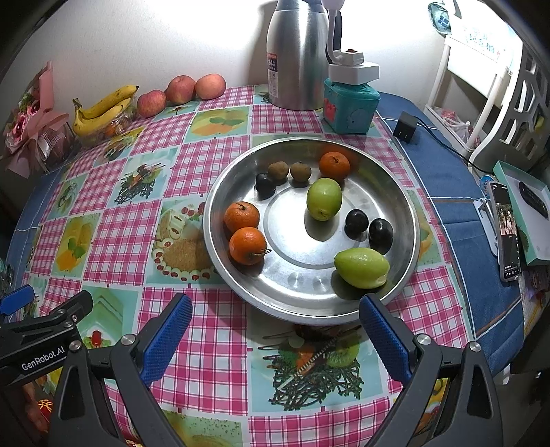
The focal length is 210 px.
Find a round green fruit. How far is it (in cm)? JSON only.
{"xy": [323, 200], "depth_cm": 20.9}
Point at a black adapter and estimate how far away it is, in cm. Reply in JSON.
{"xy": [405, 128], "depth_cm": 29.6}
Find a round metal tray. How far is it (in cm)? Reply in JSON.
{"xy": [296, 284], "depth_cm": 20.2}
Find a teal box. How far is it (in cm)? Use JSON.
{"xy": [348, 106], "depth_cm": 26.6}
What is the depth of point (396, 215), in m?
0.220
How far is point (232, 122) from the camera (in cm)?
34.2
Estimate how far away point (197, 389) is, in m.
0.141
